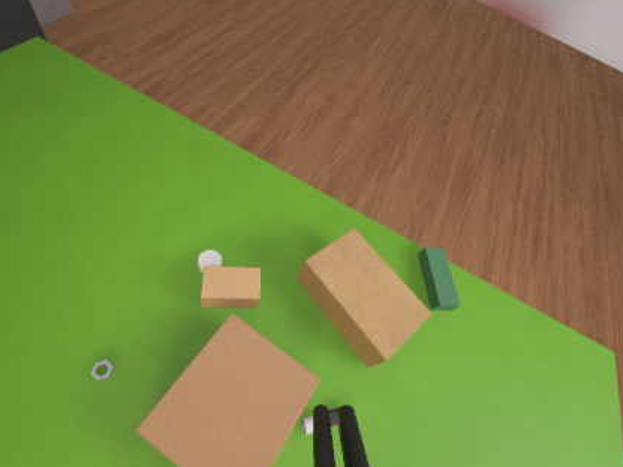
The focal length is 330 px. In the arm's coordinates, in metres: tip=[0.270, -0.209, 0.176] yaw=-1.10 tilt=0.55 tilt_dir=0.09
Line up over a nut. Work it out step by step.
Nut: pixel (96, 370)
Spot straight below the gripper: (267, 423)
Offset right in the image ≈ -0.162 m
Offset up in the image ≈ 0.042 m
Image right, in the arm's axes = (cos(yaw), sin(yaw)) = (cos(-1.10), sin(-1.10)) = (0.454, -0.891)
Image up, in the arm's axes = (-sin(yaw), cos(yaw)) = (0.891, 0.454)
Move = offset right * image right + offset up * image up = -0.162 * (0.454, -0.891) + 0.042 * (0.891, 0.454) = (-0.036, 0.163) m
Goal = tip + move = (0.270, -0.209) + (-0.036, 0.163) = (0.234, -0.046) m
Length of the move = sqrt((-0.036)^2 + 0.163^2) = 0.167 m
Lined up to begin with (within 0.02 m)? 0.167 >= 0.02, so no
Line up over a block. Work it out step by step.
Block: pixel (438, 280)
Spot straight below the gripper: (267, 423)
Offset right in the image ≈ 0.217 m
Offset up in the image ≈ 0.164 m
Image right, in the arm's axes = (cos(yaw), sin(yaw)) = (cos(-1.10), sin(-1.10)) = (0.454, -0.891)
Image up, in the arm's axes = (-sin(yaw), cos(yaw)) = (0.891, 0.454)
Move = offset right * image right + offset up * image up = 0.217 * (0.454, -0.891) + 0.164 * (0.891, 0.454) = (0.245, -0.119) m
Goal = tip + move = (0.270, -0.209) + (0.245, -0.119) = (0.515, -0.328) m
Length of the move = sqrt(0.245^2 + (-0.119)^2) = 0.272 m
Lined up to begin with (within 0.02 m)? 0.272 >= 0.02, so no
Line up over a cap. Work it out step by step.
Cap: pixel (208, 258)
Spot straight below the gripper: (267, 423)
Offset right in the image ≈ -0.078 m
Offset up in the image ≈ 0.166 m
Image right, in the arm's axes = (cos(yaw), sin(yaw)) = (cos(-1.10), sin(-1.10)) = (0.454, -0.891)
Image up, in the arm's axes = (-sin(yaw), cos(yaw)) = (0.891, 0.454)
Move = offset right * image right + offset up * image up = -0.078 * (0.454, -0.891) + 0.166 * (0.891, 0.454) = (0.112, 0.145) m
Goal = tip + move = (0.270, -0.209) + (0.112, 0.145) = (0.382, -0.064) m
Length of the move = sqrt(0.112^2 + 0.145^2) = 0.183 m
Lined up to begin with (within 0.02 m)? 0.183 >= 0.02, so no
